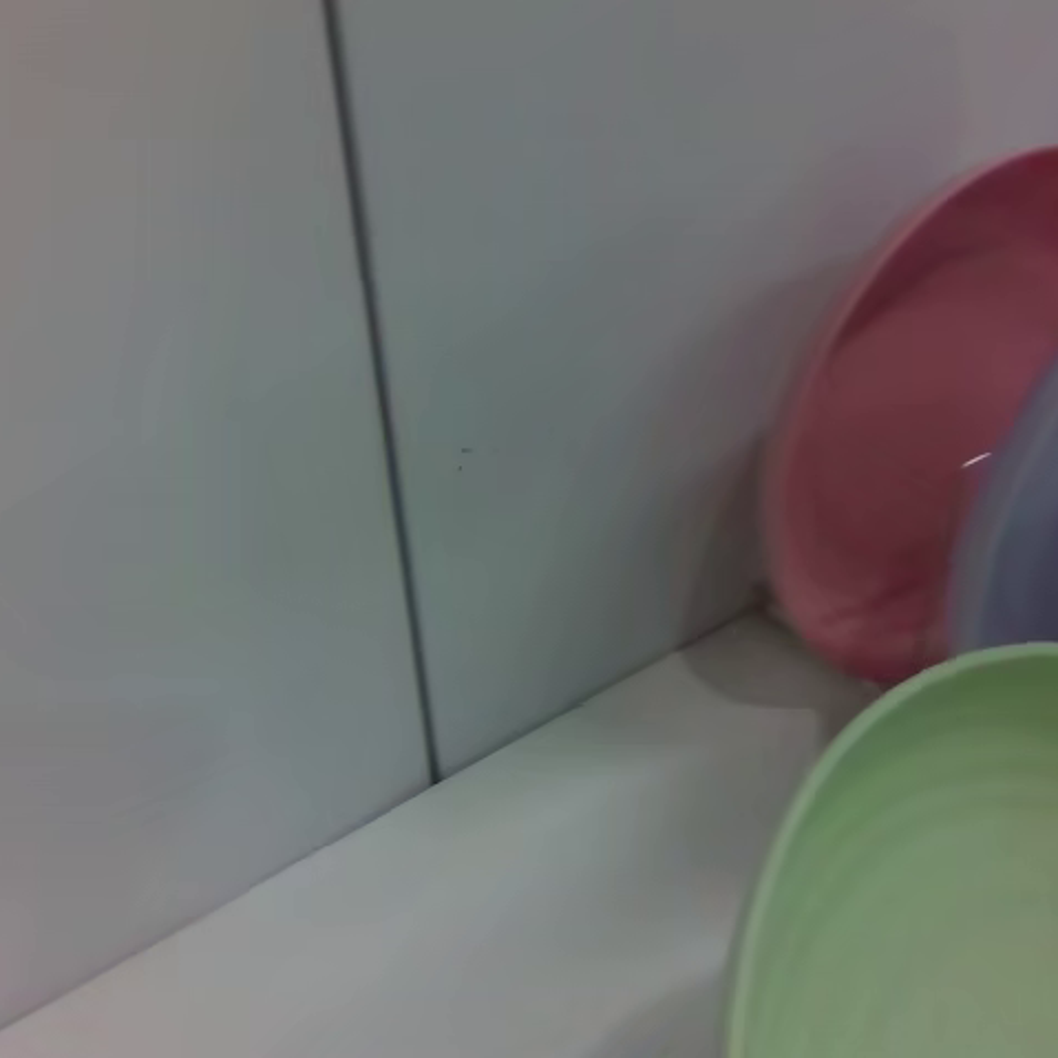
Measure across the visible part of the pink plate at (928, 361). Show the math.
Physical span ≈ 18.1 cm
Edge pixels: (812, 645), (1036, 152)
Span in pixels = √((1036 - 812)² + (645 - 152)²) = 542 px
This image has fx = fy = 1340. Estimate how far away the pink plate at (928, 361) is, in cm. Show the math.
Depth = focal length · physical span / span in pixels = 1340 · 18.1 / 542 = 44.7 cm
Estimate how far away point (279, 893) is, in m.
0.480
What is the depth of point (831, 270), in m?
0.501
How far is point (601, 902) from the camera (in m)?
0.459
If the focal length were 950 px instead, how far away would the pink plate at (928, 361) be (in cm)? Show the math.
Depth = focal length · physical span / span in pixels = 950 · 18.1 / 542 = 31.7 cm
